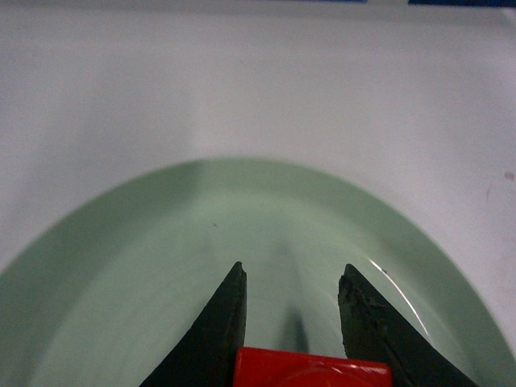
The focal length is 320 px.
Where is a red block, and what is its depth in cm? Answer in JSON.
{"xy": [311, 372], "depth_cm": 6.4}
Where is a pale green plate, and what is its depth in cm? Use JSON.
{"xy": [121, 265], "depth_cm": 12.3}
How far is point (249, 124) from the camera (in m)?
0.178
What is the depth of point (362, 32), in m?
0.240
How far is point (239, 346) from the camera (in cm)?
8.8
